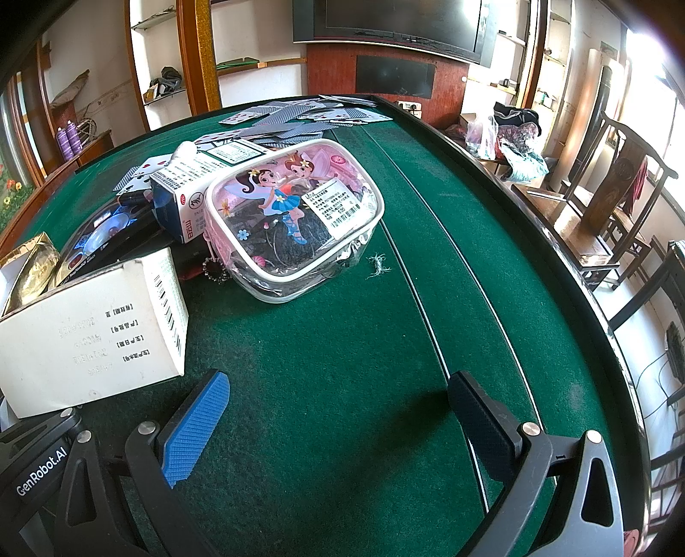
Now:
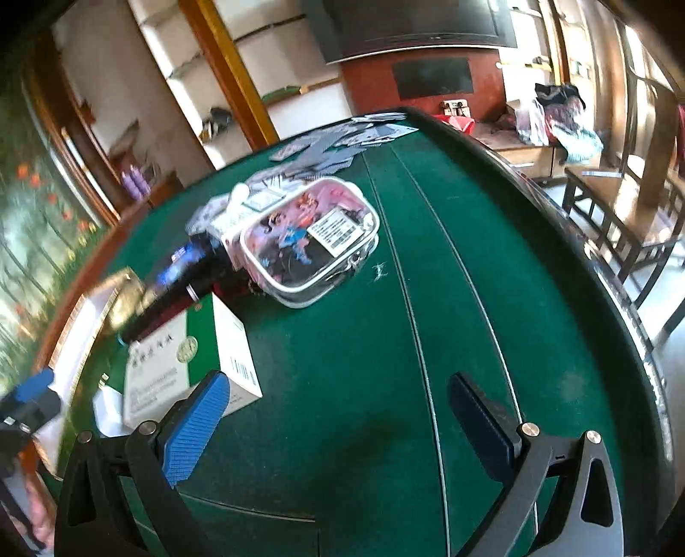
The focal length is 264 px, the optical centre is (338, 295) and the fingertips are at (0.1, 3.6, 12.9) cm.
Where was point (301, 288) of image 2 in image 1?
[290, 277]
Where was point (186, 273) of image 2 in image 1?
[109, 241]
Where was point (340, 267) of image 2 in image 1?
[340, 254]
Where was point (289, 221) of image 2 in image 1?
[278, 182]
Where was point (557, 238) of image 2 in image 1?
[546, 249]
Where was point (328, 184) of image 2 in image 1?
[326, 147]
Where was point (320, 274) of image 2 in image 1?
[317, 260]
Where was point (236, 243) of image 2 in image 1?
[196, 202]
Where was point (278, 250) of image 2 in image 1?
[262, 219]
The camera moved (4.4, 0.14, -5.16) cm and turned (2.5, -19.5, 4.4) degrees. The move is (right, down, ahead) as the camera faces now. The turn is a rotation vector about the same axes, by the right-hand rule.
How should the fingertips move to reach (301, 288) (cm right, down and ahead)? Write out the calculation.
In image 1: (290, 277)
Lens distortion: small
With the camera's turn undone = (290, 277) rotated by (-2.5, 19.5, -4.4) degrees = (380, 289)
Disparity in x = 380 - 301 = 79 px
Pixels from centre = 380 - 338 = 42 px
Depth = (focal length * move right - pixels from centre * move ahead) / disparity = (264 * 4.4 - 42 * (-5.16)) / 79 = (1161.6 - (-216.72)) / 79 = 1378.32 / 79 = 17.4 cm
Right of the camera = (x - centre x) * depth / focal length = (301 - 338) * 17.4 / 264 = -2.4 cm
Down from the camera = (y - centre y) * depth / focal length = (288 - 295) * 17.4 / 264 = -0.5 cm
Offset = (right, down, depth) - fingertips = (-2.4, -0.5, 17.4) - (0.1, 3.6, 12.9) = (-2.5, -4.1, 4.5) cm
Between the fingers? no
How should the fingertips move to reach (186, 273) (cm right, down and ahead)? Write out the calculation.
In image 1: (109, 241)
Lens distortion: too large to triangulate
Estimated depth ≈ 21.9 cm
Right of the camera ≈ -14.3 cm
Down from the camera ≈ -2.2 cm
Offset = (right, down, depth) - fingertips = (-14.3, -2.2, 21.9) - (0.1, 3.6, 12.9) = (-14.4, -5.8, 9.0) cm
Between the fingers? no
